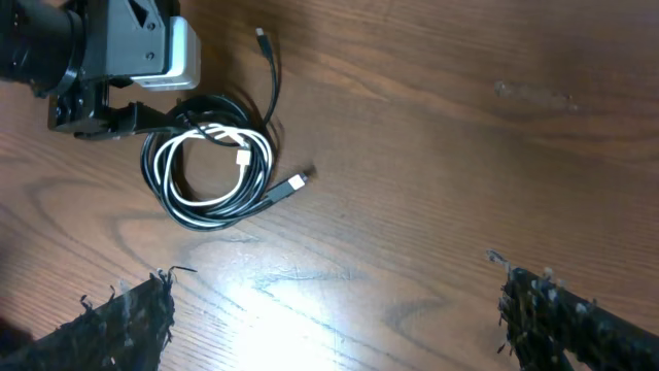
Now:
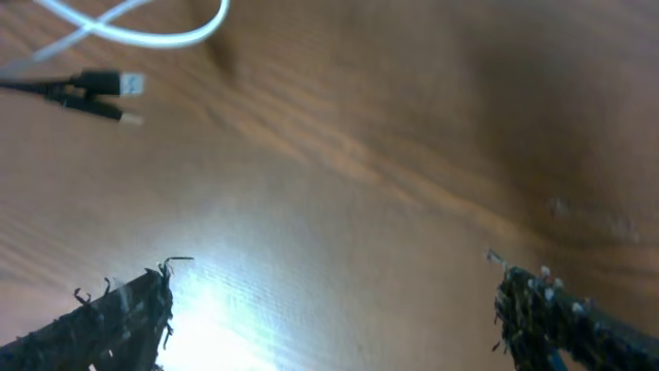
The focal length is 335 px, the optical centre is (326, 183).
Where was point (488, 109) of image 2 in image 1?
[437, 15]
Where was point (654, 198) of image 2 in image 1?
[590, 72]
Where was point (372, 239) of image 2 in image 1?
[346, 130]
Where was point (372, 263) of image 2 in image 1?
[348, 148]
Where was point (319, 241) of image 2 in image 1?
[305, 135]
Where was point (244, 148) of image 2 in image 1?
[243, 71]
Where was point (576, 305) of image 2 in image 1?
on the gripper
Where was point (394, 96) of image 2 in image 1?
[358, 15]
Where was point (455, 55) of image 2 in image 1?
out of view
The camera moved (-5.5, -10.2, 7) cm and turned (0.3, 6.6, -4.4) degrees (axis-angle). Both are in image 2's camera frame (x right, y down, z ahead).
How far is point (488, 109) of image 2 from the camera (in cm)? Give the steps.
Match in image 1: (437, 15)
Lens distortion: small
With the camera's turn undone = (437, 15) rotated by (-0.3, -6.6, 4.4) degrees = (407, 30)
Parallax in x = 407 - 488 = -81 px
Pixels from centre = 407 - 326 = 81 px
Depth = (focal length * move right - pixels from centre * move ahead) / parallax = (335 * (-5.5) - 81 * 7) / (-81) = (-1842.5 - 567) / (-81) = -2409.5 / (-81) = 29.7 cm
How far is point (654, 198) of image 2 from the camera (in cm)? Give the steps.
Match in image 1: (590, 72)
Lens distortion: small
With the camera's turn undone = (590, 72) rotated by (-0.3, -6.6, 4.4) degrees = (539, 100)
Parallax in x = 539 - 654 = -115 px
Pixels from centre = 539 - 326 = 213 px
Depth = (focal length * move right - pixels from centre * move ahead) / parallax = (335 * (-5.5) - 213 * 7) / (-115) = (-1842.5 - 1491) / (-115) = -3333.5 / (-115) = 29.0 cm
